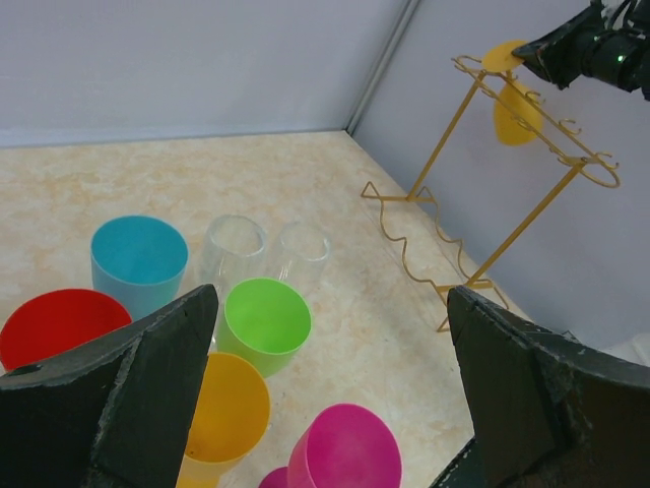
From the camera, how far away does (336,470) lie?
1.186 feet

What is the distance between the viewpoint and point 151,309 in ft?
1.203

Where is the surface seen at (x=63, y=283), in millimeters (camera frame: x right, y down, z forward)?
(-324, 46, 477)

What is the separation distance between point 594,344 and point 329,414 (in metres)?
0.712

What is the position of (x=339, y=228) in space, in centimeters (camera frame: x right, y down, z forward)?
(1.8, -3.2, 76.2)

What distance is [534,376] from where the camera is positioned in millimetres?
84

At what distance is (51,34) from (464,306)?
2.229ft

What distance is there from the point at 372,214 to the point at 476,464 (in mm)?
488

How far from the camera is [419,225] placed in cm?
88.5

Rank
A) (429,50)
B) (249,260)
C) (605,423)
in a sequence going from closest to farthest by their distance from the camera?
(605,423) < (249,260) < (429,50)

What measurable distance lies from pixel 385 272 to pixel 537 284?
369 millimetres

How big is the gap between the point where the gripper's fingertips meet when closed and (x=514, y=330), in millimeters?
68

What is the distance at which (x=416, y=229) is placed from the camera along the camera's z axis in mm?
869

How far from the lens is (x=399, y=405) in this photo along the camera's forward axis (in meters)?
0.548

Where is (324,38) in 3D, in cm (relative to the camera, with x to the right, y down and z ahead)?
(-1.2, -43.9, 83.8)

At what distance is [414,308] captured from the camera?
0.692 meters

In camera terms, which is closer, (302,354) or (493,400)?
(493,400)

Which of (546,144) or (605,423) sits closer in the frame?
(605,423)

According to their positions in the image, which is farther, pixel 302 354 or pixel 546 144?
pixel 546 144

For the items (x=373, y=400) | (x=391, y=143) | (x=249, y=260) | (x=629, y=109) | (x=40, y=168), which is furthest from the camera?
(x=391, y=143)

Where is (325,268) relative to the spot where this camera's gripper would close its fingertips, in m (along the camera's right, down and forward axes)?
(-0.009, 0.021, 0.522)

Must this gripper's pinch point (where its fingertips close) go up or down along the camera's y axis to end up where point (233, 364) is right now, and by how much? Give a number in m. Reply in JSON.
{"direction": "down", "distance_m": 0.079}

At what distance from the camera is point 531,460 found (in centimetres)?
8.6

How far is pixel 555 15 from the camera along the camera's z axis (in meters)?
0.718

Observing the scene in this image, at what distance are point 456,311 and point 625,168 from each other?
75.0 centimetres

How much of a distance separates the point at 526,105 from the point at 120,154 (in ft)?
2.286

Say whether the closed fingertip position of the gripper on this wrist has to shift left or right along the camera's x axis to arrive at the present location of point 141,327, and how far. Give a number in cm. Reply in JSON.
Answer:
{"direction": "left", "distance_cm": 4.9}
